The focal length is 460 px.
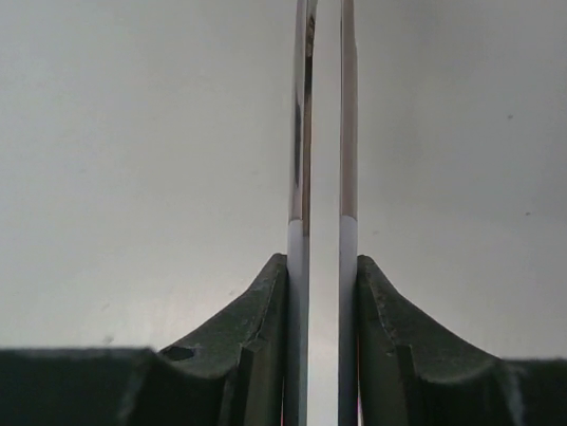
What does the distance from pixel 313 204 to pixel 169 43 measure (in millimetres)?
103

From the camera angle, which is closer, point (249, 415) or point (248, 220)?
point (249, 415)

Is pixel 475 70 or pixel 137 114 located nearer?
pixel 475 70

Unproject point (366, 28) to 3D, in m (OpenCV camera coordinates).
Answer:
(0.038, -0.084, 0.204)

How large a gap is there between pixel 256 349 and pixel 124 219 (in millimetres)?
180

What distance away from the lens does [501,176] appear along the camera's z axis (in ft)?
0.664

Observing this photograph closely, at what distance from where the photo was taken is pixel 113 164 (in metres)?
0.236

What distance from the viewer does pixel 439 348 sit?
0.075m

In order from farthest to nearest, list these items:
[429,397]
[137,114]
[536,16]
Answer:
[137,114] → [536,16] → [429,397]

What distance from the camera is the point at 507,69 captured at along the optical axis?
0.640ft

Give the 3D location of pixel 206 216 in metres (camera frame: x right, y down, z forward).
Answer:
(-0.038, 0.002, 0.232)

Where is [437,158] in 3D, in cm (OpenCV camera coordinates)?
(7.2, -2.6, 20.7)

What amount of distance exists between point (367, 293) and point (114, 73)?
18.0 cm

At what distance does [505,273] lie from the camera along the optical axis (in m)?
0.209

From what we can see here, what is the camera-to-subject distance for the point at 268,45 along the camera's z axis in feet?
0.701

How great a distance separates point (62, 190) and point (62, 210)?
1.0cm

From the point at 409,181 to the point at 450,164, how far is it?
0.021 meters

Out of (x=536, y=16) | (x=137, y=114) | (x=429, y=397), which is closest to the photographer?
(x=429, y=397)

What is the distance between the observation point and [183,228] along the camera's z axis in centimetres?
23.5

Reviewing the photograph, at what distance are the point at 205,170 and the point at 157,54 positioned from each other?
59 mm

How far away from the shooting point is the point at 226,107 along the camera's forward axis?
22.2 cm

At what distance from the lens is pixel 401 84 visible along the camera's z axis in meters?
0.205
